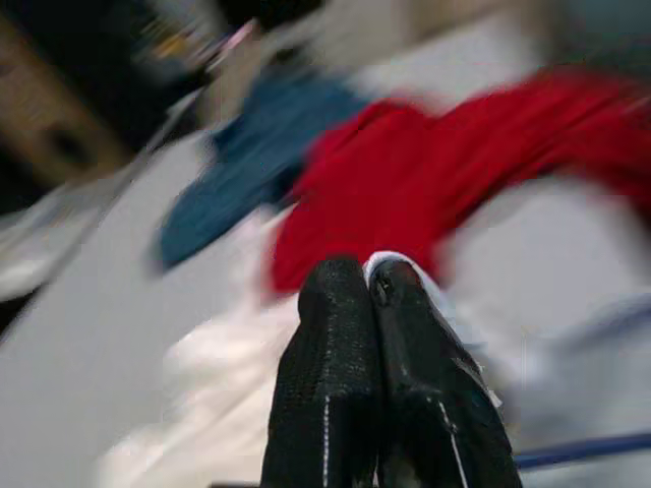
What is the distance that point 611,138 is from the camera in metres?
0.315

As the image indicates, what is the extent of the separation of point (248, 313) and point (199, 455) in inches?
5.05

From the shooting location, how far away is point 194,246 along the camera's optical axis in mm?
505

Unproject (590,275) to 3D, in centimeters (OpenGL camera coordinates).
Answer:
(17.6, -1.8, -27.4)

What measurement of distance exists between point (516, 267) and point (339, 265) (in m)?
0.257

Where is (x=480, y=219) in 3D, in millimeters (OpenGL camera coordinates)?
(131, 24, -351)

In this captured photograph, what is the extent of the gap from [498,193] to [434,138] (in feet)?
0.270

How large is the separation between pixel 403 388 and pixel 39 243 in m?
0.924

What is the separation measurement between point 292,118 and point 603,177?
0.358 metres

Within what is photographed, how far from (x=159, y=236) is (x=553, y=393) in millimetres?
471

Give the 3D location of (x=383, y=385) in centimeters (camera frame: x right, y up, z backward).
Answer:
(0.9, -2.1, -6.2)

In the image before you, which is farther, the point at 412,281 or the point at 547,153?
the point at 547,153

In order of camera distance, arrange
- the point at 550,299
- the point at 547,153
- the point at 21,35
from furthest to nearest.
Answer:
the point at 21,35, the point at 547,153, the point at 550,299

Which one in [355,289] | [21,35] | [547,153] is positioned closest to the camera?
[355,289]

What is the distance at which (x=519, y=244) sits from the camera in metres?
0.315

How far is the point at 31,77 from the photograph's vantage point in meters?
0.805

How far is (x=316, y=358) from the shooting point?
62 mm

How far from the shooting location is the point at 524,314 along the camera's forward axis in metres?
0.274

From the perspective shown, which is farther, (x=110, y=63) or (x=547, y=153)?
(x=110, y=63)

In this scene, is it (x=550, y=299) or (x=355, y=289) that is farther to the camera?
(x=550, y=299)

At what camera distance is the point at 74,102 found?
0.818 m

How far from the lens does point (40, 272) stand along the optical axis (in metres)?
0.683

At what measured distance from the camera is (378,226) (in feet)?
1.116
